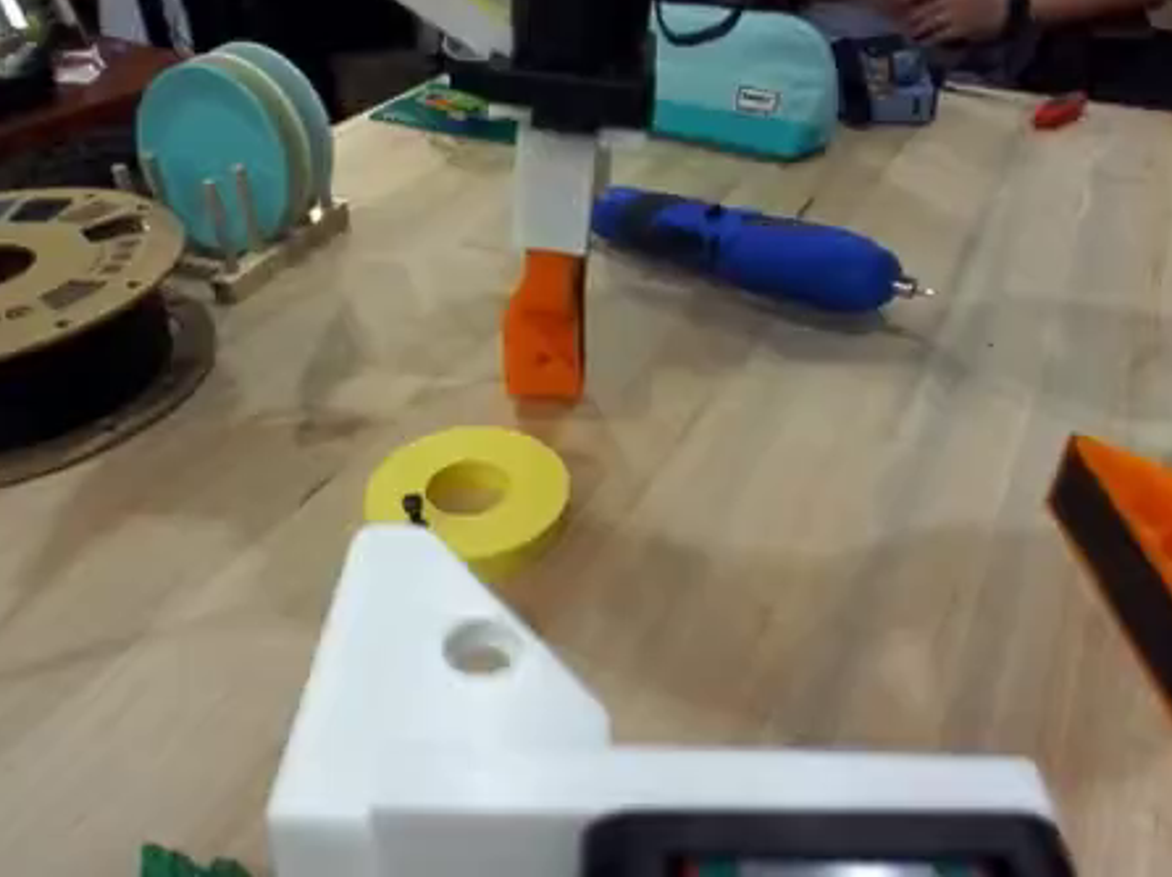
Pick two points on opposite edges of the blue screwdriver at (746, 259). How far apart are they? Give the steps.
Real span ≈ 4.5 cm
Edges: (741, 286), (756, 212)
Span in the image = √((756 − 741)² + (286 − 212)²) = 76 px
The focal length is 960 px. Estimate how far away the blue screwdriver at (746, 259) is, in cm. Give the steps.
Depth = focal length × real span ÷ span in the image = 960 × 4.5 ÷ 76 = 56.8 cm
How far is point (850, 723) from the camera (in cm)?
33.7
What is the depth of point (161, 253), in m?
0.496
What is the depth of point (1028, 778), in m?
0.108
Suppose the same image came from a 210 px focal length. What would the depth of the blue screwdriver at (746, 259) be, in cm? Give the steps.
Depth = focal length × real span ÷ span in the image = 210 × 4.5 ÷ 76 = 12.4 cm
